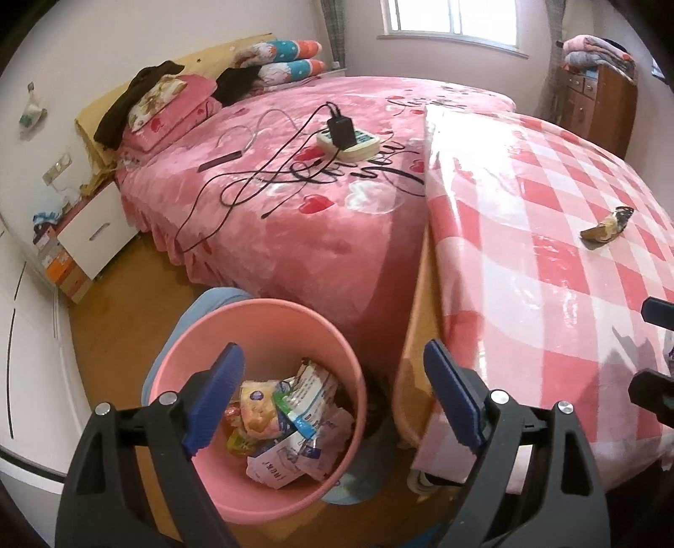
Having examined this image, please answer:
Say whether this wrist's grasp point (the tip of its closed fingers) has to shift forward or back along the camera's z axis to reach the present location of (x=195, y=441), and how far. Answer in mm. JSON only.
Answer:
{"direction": "back", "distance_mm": 72}

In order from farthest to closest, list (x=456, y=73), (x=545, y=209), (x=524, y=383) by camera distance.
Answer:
(x=456, y=73) > (x=545, y=209) > (x=524, y=383)

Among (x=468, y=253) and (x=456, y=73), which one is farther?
(x=456, y=73)

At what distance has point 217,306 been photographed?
31.6 cm

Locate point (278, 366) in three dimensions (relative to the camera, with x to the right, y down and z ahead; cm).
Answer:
(-7.2, 11.8, 31.8)

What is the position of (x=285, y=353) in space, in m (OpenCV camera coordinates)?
(-0.060, 0.096, 0.309)

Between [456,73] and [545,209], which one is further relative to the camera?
[456,73]

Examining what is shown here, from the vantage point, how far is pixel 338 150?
19.97 inches

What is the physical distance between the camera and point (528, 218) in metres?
0.19

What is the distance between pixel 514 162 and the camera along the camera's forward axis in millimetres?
259

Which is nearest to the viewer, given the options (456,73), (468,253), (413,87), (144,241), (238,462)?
(468,253)

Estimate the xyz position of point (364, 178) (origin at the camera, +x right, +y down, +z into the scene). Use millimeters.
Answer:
(56, -176, 442)

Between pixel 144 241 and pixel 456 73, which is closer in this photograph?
pixel 144 241

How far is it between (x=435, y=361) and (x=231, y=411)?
11.22 inches

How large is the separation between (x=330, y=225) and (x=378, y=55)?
286.4 centimetres

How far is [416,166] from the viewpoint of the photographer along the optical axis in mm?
445

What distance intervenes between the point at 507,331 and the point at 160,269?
4.523 feet

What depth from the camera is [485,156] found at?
0.27 metres

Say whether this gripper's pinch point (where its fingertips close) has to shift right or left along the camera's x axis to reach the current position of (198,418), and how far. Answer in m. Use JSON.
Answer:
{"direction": "left", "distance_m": 0.043}

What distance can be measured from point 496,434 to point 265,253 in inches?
15.20

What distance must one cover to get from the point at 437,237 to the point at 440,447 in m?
0.14

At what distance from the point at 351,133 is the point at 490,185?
345 millimetres

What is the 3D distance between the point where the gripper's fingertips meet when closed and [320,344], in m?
0.14

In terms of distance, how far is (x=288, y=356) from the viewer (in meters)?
0.32

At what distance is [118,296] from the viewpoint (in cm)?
103.0

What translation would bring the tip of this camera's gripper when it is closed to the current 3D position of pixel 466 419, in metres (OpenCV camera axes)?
(0.042, 0.011, -0.066)

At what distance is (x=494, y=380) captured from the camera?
106 millimetres
